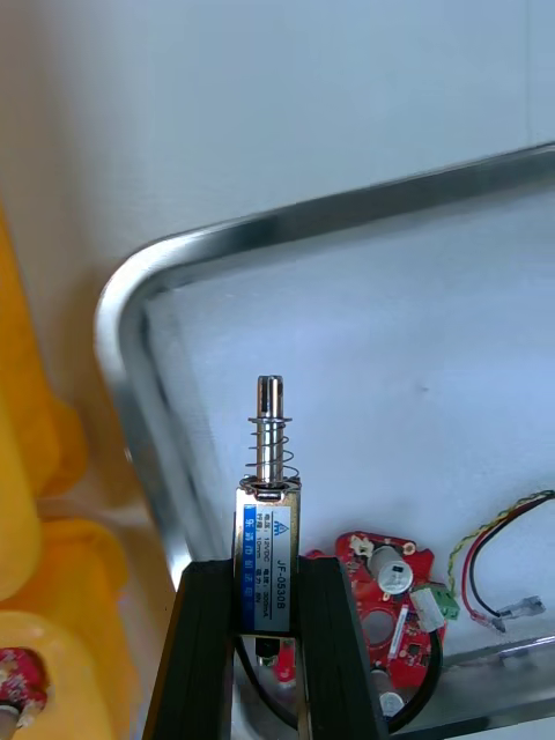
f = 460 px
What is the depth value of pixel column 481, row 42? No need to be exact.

About 7 in.

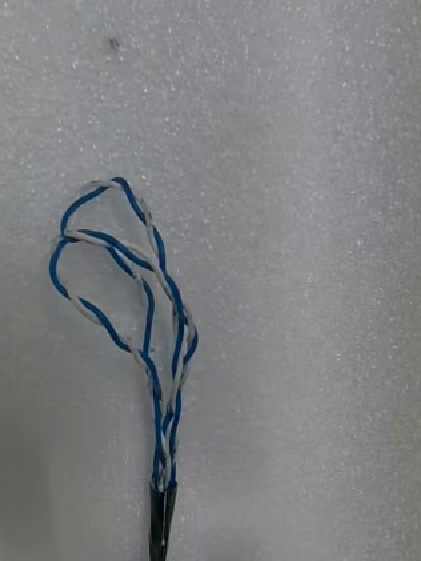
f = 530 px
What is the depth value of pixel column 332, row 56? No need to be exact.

About 4 in.

